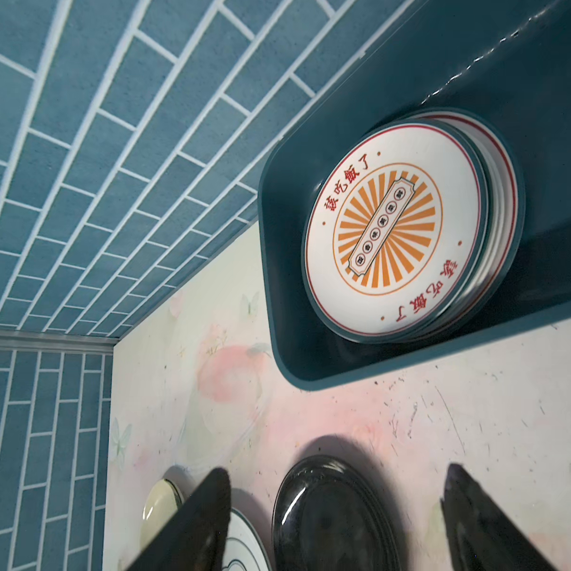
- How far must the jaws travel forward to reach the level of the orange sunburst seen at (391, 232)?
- around 212 mm
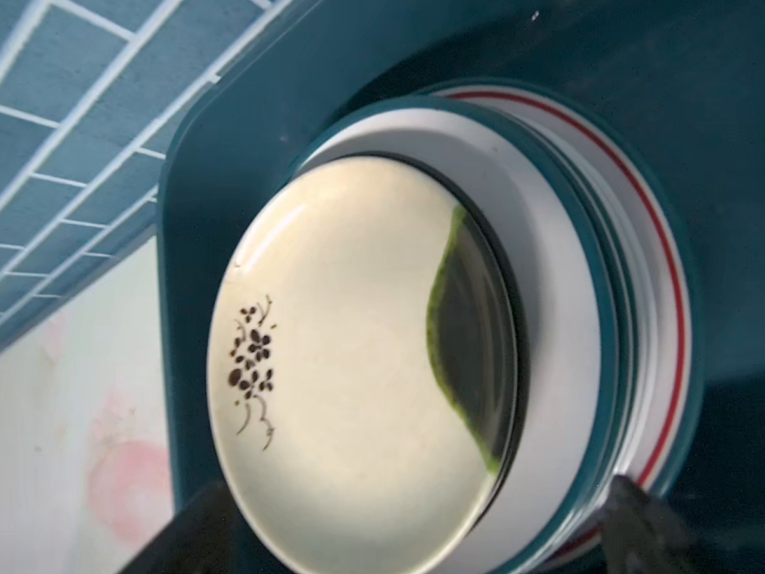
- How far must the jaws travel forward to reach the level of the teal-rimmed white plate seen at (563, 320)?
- around 52 mm
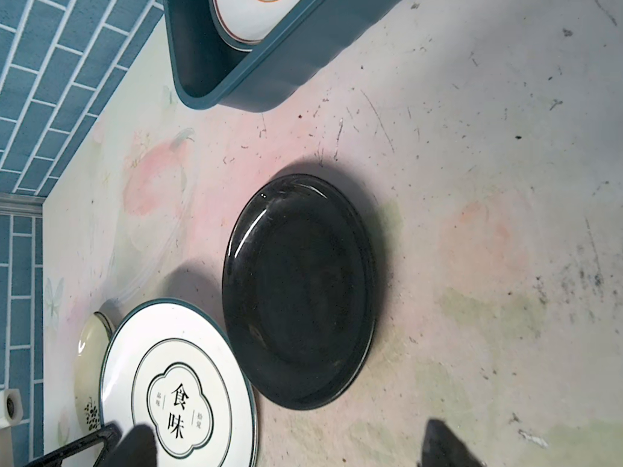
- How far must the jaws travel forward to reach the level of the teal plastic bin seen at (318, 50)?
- around 230 mm
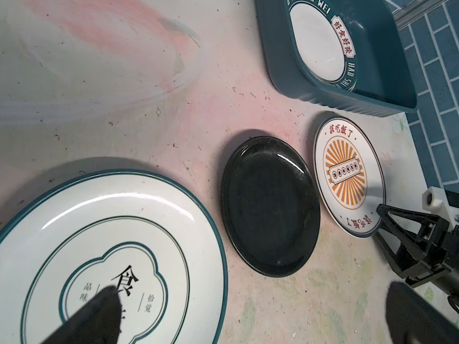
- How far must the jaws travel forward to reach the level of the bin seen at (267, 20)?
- around 356 mm
